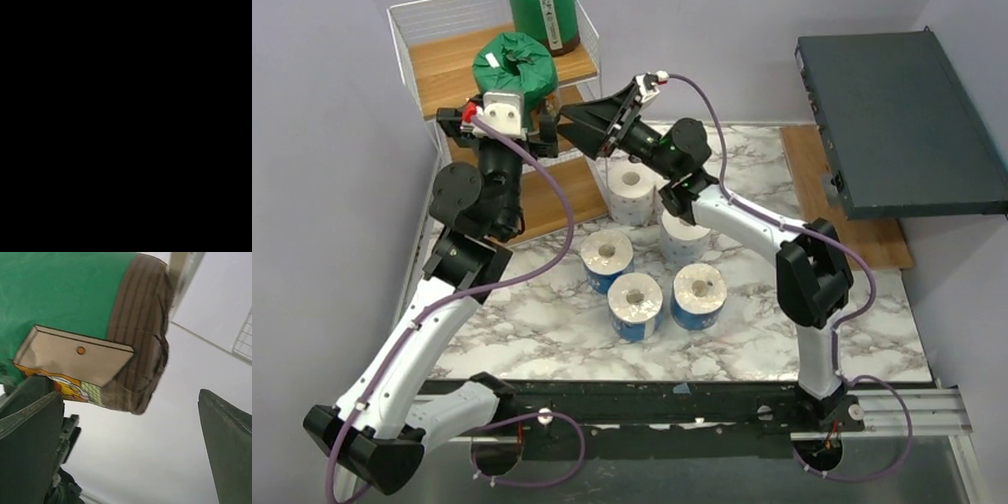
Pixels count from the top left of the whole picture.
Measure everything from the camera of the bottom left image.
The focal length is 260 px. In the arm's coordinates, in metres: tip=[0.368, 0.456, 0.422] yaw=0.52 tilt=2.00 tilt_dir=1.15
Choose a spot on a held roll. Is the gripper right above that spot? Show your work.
Held roll: pixel (53, 293)
Going straight down, the gripper lands at: (129, 395)
Gap right in the image: about 0.031 m, after correcting for the viewing angle (in raw pixels, the point is left of the landing spot)
Gap up in the image: about -0.005 m, after correcting for the viewing angle (in raw pixels, the point is above the landing spot)
Image right, in the arm's axes = (cos(yaw), sin(yaw)) = (cos(0.52), sin(0.52)) = (0.868, 0.497)
Image up, in the arm's axes = (-sin(yaw), cos(yaw)) = (-0.497, 0.868)
Move = gap right * image right + gap up * image up = 0.031 * (0.868, 0.497) + (-0.005) * (-0.497, 0.868) = (0.029, 0.011) m
Goal = tip + move = (0.368, 0.456) + (0.029, 0.011) = (0.397, 0.467) m
Distance to move = sqrt(0.029^2 + 0.011^2) = 0.031 m
Lined up (within 0.02 m)? 0.031 >= 0.02, so no
